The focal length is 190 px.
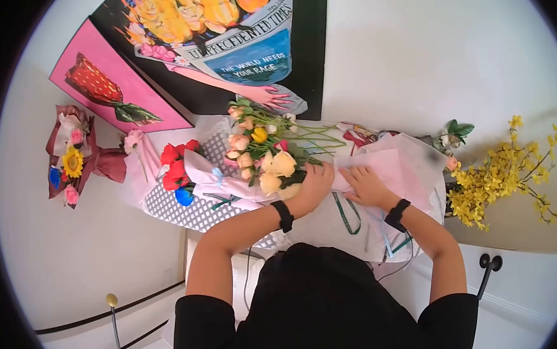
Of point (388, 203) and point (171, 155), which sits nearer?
point (388, 203)

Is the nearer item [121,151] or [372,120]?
[372,120]

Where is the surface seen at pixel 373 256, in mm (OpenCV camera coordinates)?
(268, 232, 468)

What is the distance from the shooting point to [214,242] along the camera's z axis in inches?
12.36

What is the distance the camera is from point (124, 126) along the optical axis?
0.68 meters

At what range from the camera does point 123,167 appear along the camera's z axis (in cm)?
68.2

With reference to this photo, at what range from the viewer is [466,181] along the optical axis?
38.1 centimetres

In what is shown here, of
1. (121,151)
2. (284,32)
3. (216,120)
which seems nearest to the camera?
(284,32)

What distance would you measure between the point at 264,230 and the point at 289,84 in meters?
0.32

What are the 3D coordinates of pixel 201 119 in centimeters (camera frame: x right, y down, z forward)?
(-28.5, -20.0, 65.5)

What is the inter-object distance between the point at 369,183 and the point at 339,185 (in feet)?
0.29

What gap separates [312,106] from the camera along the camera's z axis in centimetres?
49.1

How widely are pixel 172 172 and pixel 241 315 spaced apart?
663 millimetres

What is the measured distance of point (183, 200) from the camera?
1.840 feet

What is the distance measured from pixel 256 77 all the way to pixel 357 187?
36.9 centimetres

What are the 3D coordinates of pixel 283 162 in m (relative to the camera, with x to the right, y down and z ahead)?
(0.011, -0.027, 0.454)

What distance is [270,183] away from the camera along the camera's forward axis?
18.61 inches

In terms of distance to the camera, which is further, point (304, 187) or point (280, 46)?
point (304, 187)

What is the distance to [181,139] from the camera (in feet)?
2.18

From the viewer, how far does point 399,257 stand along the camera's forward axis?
1.465 feet

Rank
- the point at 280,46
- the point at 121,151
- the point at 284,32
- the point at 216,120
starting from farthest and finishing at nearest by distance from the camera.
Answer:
the point at 121,151 → the point at 216,120 → the point at 280,46 → the point at 284,32

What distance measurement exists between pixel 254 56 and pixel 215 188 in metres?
0.36

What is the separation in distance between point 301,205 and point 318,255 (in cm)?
29.6
